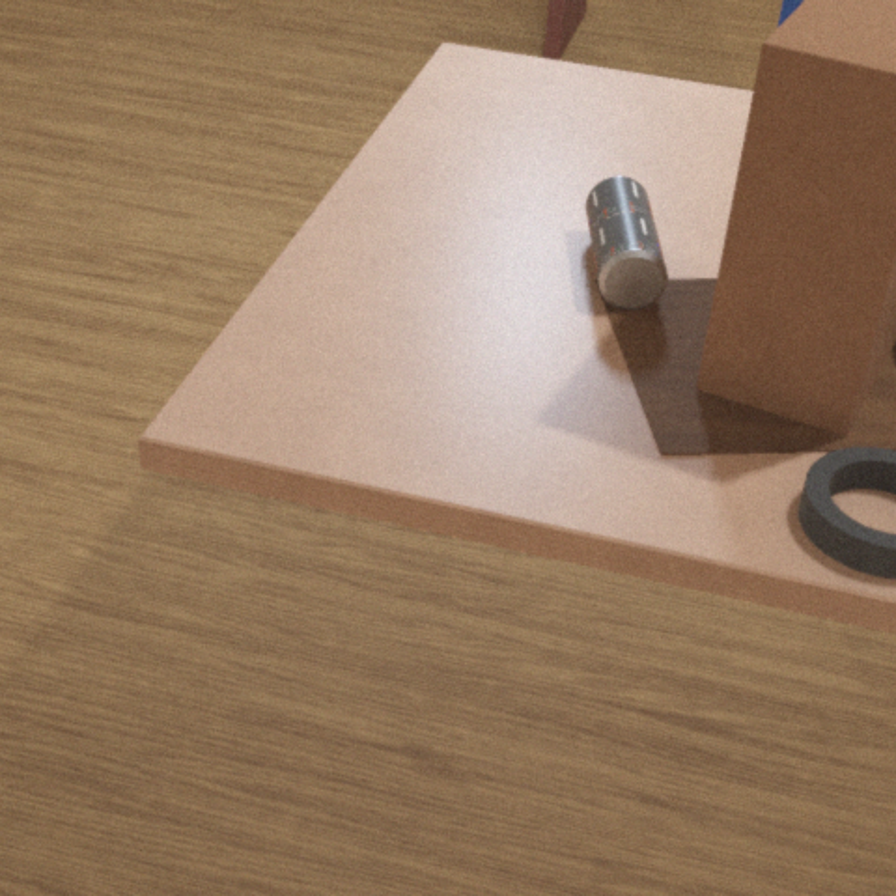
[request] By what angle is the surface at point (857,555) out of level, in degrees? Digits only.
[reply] 90
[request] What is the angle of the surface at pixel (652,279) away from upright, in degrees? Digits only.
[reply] 0
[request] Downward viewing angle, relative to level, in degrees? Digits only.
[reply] 36
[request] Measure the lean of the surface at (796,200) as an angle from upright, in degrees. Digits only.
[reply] 0
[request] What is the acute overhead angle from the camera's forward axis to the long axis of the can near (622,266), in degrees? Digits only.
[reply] 3
